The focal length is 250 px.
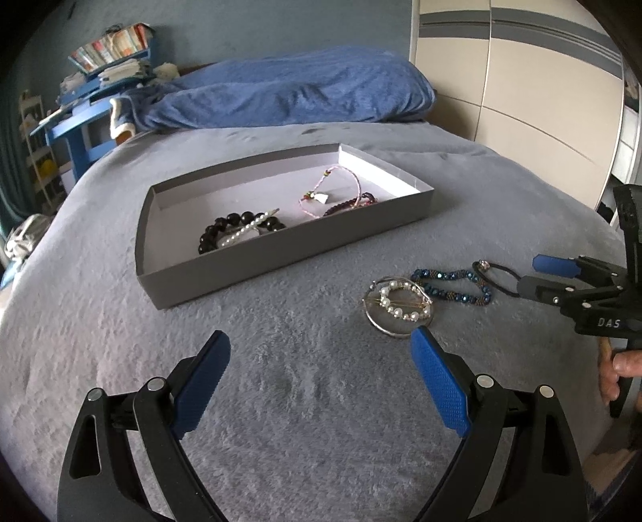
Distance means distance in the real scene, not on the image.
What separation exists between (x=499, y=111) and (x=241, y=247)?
1.582 m

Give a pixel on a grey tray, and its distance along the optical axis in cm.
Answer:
[281, 245], 17.9 cm

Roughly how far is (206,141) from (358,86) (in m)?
0.667

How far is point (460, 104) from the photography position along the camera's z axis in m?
1.187

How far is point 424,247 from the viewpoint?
222 millimetres

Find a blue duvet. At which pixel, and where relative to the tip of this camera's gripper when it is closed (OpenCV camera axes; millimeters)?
(289,92), offset (-124, -703, 655)

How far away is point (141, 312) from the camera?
0.153 meters

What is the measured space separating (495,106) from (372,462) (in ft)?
5.431

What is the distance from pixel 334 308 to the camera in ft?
0.545

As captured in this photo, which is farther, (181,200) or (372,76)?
(372,76)

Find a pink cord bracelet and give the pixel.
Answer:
(332, 189)

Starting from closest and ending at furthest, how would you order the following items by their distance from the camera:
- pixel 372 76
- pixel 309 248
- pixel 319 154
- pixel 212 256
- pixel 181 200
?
pixel 212 256, pixel 309 248, pixel 181 200, pixel 319 154, pixel 372 76

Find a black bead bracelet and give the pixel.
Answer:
[224, 233]

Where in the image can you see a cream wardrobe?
(521, 80)

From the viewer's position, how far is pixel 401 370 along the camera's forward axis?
0.130m

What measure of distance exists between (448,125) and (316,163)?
1.584 metres

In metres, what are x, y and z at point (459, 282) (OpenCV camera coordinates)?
(0.118, 0.014, 0.188)

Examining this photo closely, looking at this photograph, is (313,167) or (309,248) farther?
(313,167)

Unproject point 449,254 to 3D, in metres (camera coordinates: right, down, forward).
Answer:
(0.123, -0.010, 0.216)

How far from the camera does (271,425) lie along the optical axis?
0.346ft

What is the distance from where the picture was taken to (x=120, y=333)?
5.33 inches

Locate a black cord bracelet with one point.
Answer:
(501, 275)

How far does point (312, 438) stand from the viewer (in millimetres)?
101
